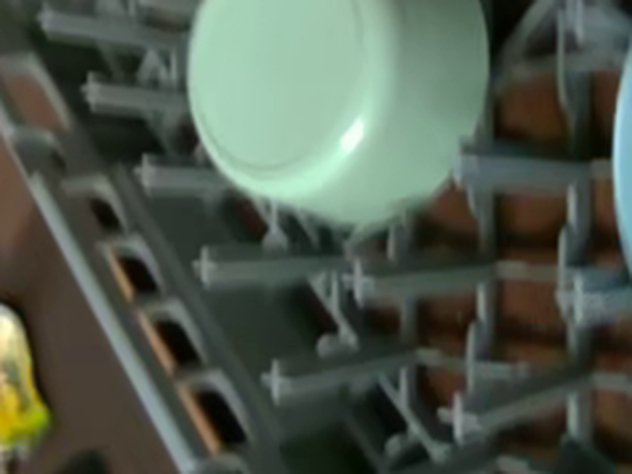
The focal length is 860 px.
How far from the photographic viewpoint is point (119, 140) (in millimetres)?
443

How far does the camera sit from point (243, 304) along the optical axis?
1.309ft

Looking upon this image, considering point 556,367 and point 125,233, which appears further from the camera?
point 125,233

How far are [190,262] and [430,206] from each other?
0.118 metres

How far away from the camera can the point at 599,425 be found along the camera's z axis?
1.036 ft

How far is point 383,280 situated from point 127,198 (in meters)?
0.174

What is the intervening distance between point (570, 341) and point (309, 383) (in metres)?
0.100

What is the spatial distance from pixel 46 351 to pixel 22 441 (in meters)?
0.061

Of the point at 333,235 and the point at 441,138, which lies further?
the point at 333,235

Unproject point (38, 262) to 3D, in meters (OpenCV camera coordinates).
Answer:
(-0.187, 0.016, 0.577)

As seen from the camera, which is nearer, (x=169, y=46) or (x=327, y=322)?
(x=327, y=322)

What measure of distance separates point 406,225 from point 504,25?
0.089 meters

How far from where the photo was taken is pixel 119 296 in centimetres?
36.3

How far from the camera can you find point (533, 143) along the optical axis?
1.084 ft

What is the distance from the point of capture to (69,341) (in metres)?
0.553

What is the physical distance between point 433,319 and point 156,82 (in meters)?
0.211

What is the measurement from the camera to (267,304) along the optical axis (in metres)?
0.406

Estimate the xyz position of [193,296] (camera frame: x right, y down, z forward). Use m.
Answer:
(-0.055, 0.026, 0.385)

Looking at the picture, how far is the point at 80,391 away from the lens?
548 millimetres

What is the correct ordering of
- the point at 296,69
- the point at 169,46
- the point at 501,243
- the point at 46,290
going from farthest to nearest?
the point at 46,290 > the point at 169,46 > the point at 501,243 > the point at 296,69

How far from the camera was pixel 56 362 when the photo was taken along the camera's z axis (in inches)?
22.29

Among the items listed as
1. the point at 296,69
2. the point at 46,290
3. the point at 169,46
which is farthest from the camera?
the point at 46,290

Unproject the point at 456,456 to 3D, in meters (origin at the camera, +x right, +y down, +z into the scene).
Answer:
(0.055, 0.085, 0.335)
